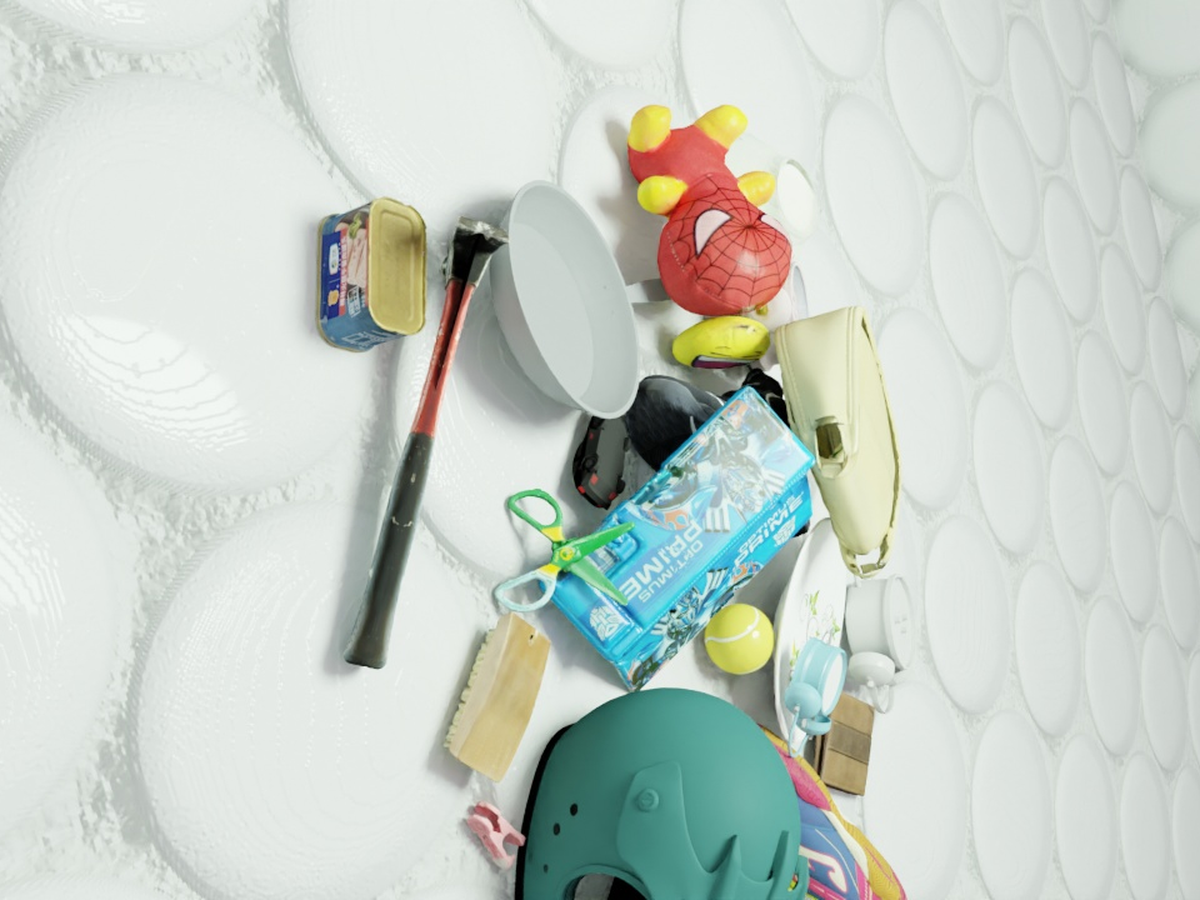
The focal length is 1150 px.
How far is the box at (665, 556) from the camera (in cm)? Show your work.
Edges: (586, 640), (796, 435)
True size parallel to the image plane ≈ 24.7 cm
Apparent size = √((796 − 586)² + (640 − 435)²) = 293 px
Distance = focal length × true size / apparent size = 1150 × 24.7 / 293 = 96.9 cm
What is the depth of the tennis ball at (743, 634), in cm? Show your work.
Edges: (738, 603), (738, 675)
True size parallel to the image plane ≈ 6.8 cm
Apparent size = 675 − 603 = 72 px
Distance = focal length × true size / apparent size = 1150 × 6.8 / 72 = 108.6 cm
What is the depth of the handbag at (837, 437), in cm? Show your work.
Edges: (818, 314), (873, 573)
True size parallel to the image plane ≈ 25.1 cm
Apparent size = √((873 − 818)² + (573 − 314)²) = 265 px
Distance = focal length × true size / apparent size = 1150 × 25.1 / 265 = 108.9 cm
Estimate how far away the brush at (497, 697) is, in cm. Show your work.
Edges: (527, 621), (470, 769)
True size parallel to the image plane ≈ 11.8 cm
Apparent size = √((527 − 470)² + (769 − 621)²) = 159 px
Distance = focal length × true size / apparent size = 1150 × 11.8 / 159 = 85.3 cm
